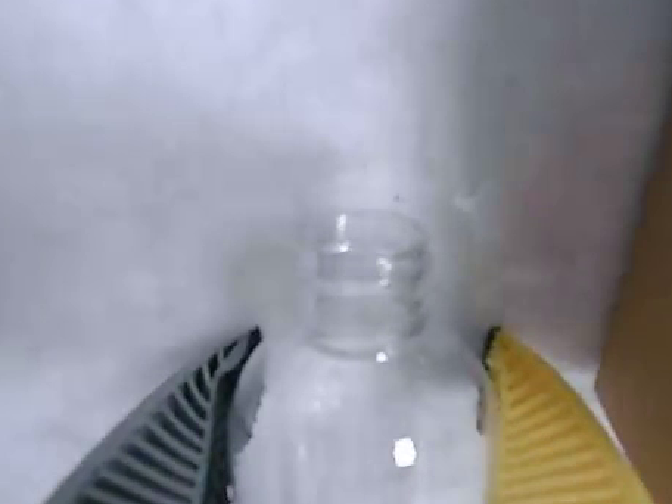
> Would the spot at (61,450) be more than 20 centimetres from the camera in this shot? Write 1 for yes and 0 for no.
0
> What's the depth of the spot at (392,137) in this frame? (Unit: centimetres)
10.8 centimetres.
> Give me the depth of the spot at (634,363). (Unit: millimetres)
114 millimetres.
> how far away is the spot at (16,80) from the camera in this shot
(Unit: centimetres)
10.7 centimetres.
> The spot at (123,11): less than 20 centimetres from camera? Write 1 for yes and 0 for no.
1
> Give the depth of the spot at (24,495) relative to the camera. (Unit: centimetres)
14.3 centimetres.
